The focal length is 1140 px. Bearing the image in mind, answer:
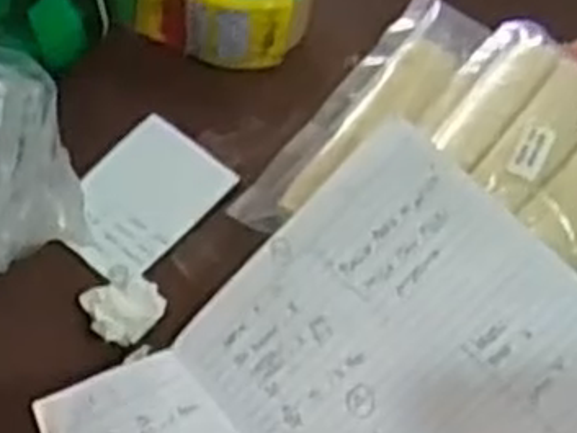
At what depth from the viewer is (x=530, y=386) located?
0.565m

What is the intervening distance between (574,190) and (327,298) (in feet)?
0.455

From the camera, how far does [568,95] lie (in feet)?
2.192

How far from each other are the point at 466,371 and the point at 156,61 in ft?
1.058

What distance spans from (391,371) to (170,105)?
0.933ft

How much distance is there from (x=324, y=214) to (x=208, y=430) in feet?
0.416

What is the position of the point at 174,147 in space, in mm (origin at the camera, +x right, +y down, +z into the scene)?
(-70, -42, 700)

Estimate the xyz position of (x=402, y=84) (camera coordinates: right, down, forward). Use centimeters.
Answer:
(6.5, -7.7, 68.8)

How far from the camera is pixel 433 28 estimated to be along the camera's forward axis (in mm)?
714

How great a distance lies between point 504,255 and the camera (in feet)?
1.888

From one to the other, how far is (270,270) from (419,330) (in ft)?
0.267

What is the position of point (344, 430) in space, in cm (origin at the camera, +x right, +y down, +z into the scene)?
(2.7, 10.8, 58.8)

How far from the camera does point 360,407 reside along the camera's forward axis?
58.9 centimetres

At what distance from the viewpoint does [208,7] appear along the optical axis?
71.2 cm

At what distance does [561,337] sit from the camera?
1.845ft

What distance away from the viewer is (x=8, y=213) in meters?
0.594

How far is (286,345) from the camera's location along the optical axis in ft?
1.967

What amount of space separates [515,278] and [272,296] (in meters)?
0.120
